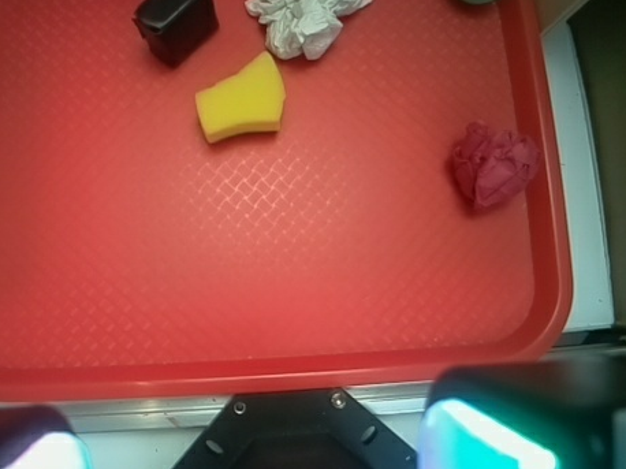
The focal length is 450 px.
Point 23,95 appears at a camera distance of 28 cm.
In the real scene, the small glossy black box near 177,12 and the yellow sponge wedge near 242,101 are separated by 6 cm, point to point.
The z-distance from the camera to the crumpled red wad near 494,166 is 27 cm.
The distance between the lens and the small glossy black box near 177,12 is 26 cm.
